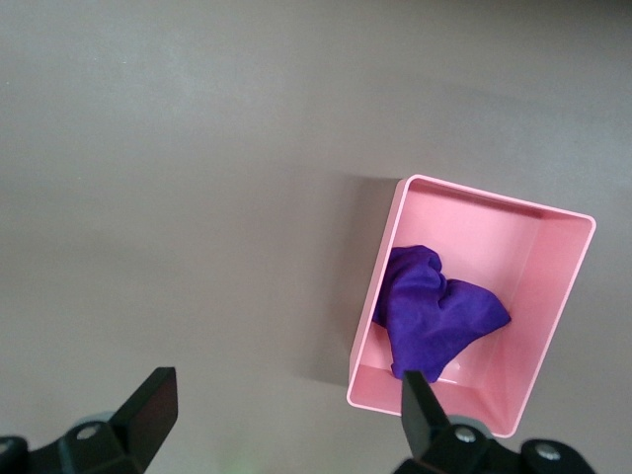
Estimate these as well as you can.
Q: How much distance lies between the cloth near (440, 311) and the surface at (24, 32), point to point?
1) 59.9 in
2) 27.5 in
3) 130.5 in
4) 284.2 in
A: 2) 27.5 in
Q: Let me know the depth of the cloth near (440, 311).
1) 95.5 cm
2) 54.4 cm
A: 2) 54.4 cm
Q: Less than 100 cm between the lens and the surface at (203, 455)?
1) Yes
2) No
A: 1) Yes
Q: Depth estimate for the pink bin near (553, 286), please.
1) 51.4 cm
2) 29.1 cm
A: 1) 51.4 cm
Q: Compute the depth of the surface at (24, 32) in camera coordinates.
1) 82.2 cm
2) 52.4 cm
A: 2) 52.4 cm
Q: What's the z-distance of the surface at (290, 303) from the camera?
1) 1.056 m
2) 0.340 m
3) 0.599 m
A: 3) 0.599 m
